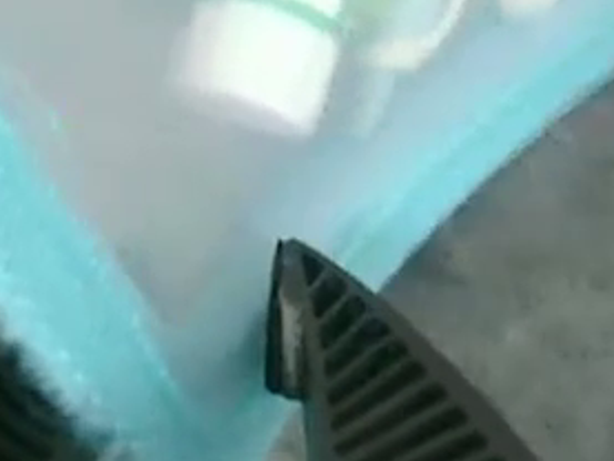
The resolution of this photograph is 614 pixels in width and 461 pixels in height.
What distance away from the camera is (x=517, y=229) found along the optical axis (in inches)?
7.49

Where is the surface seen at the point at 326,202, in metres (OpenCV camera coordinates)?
(0.003, -0.004, 0.158)

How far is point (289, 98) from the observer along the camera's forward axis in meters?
0.157

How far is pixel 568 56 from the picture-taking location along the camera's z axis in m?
0.168

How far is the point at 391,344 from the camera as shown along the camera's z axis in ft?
0.369

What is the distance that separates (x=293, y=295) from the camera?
0.398ft

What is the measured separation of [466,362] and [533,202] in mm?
33

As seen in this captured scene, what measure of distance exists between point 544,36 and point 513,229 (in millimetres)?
39

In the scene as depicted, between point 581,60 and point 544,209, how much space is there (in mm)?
33

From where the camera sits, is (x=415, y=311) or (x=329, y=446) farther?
(x=415, y=311)

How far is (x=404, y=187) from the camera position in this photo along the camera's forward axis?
0.516 ft

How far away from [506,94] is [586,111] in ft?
0.109

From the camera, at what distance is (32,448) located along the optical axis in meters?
0.099

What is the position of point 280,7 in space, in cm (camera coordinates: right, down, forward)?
(-0.4, -3.5, 15.4)

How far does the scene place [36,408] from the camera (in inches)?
4.08

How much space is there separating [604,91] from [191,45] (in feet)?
0.270

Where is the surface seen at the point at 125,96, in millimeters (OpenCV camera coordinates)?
(-28, -21, 154)

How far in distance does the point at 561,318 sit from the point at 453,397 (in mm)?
97

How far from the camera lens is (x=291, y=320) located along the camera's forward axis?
0.119 metres
